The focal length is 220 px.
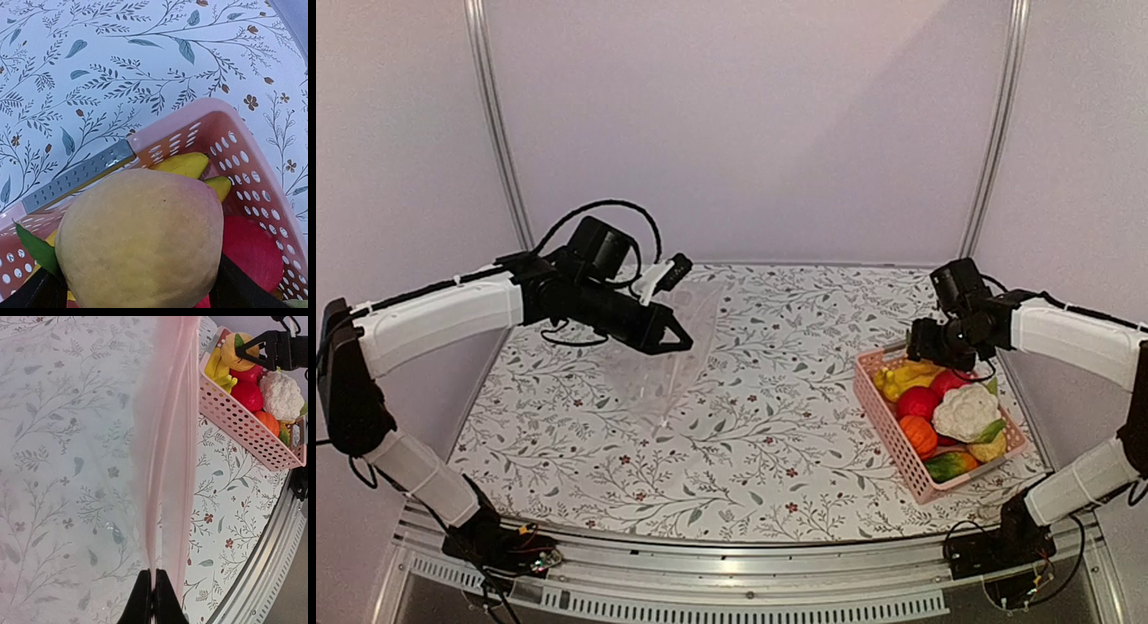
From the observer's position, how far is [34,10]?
9.83 inches

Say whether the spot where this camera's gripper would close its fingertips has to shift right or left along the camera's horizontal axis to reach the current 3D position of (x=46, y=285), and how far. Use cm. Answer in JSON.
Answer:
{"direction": "left", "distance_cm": 3.2}

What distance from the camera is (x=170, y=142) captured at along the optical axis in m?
0.143

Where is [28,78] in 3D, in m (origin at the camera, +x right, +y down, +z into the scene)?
(-0.153, -0.094, 0.227)

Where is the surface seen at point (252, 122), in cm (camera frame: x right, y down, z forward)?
(10.1, -3.1, 20.9)

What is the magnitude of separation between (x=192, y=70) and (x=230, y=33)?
0.259ft

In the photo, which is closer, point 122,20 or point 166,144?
point 166,144

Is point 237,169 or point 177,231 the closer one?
point 177,231

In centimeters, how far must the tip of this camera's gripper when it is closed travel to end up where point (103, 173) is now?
5.6

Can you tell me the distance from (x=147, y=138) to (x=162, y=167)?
1.88 inches

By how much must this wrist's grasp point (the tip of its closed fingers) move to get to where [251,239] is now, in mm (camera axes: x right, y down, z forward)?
(71, 3, 32)

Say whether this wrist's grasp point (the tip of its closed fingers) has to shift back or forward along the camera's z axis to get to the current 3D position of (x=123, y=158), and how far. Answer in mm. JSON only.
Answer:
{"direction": "forward", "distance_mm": 28}

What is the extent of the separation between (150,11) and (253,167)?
227 mm

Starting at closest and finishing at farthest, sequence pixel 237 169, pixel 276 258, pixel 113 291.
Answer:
pixel 113 291 < pixel 276 258 < pixel 237 169

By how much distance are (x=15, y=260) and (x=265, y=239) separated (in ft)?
0.642

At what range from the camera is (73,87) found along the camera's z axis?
222 mm

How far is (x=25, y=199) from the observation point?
12.0 cm

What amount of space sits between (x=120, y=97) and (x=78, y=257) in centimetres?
17.7

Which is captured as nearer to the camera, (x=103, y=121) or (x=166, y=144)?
(x=166, y=144)

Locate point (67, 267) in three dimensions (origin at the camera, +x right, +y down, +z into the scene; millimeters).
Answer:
(-32, 43, 70)

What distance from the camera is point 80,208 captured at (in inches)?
3.06

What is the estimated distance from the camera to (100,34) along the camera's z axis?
0.764 ft

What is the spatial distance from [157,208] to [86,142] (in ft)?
0.510

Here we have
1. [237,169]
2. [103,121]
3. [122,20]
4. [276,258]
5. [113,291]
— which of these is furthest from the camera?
[122,20]

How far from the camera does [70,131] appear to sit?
214mm

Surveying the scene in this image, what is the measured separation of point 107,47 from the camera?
22.9 cm

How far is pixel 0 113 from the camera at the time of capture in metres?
0.221
